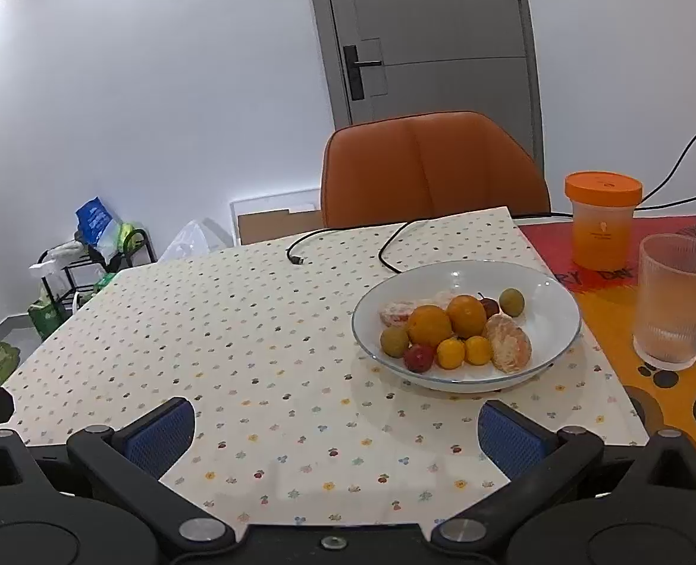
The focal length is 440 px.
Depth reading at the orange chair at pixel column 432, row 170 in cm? About 87.5 cm
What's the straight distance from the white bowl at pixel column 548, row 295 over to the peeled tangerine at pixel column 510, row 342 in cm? About 8.1 cm
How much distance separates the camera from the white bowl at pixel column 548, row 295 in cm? About 40.1 cm
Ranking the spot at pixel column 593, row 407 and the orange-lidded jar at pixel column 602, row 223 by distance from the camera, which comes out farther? The orange-lidded jar at pixel column 602, row 223
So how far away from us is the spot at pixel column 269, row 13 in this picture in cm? About 160.0 cm
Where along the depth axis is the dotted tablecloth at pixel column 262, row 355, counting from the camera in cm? About 44.1 cm
